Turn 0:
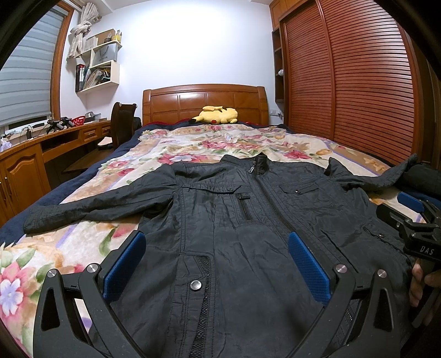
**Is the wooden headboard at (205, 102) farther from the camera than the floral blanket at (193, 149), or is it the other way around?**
wooden headboard

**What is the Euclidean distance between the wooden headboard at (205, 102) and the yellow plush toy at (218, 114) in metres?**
0.264

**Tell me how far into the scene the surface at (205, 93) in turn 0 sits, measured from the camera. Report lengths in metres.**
1.610

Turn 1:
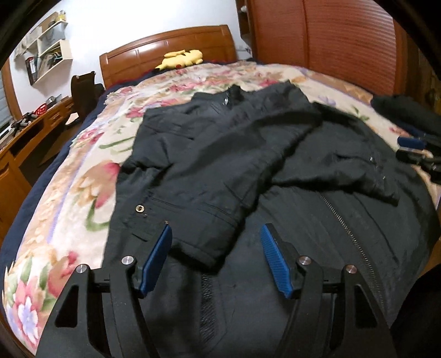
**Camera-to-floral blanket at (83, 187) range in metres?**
0.256

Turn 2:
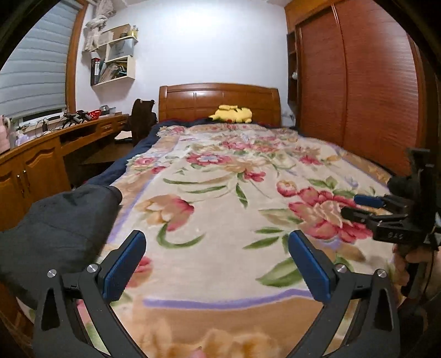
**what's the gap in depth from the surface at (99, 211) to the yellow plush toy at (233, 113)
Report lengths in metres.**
1.296

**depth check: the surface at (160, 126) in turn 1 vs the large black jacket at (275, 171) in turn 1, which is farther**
surface at (160, 126) in turn 1

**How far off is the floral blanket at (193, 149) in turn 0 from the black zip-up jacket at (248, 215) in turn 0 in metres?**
0.585

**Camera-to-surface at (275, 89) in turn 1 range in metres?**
0.357

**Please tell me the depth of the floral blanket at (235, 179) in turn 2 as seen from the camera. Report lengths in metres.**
0.525

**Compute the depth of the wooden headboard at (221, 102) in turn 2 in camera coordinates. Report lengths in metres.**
1.683

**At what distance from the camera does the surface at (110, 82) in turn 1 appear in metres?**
1.162

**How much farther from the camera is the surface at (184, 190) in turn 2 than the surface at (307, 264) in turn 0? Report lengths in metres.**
0.373

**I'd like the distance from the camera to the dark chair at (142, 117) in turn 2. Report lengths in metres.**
1.130

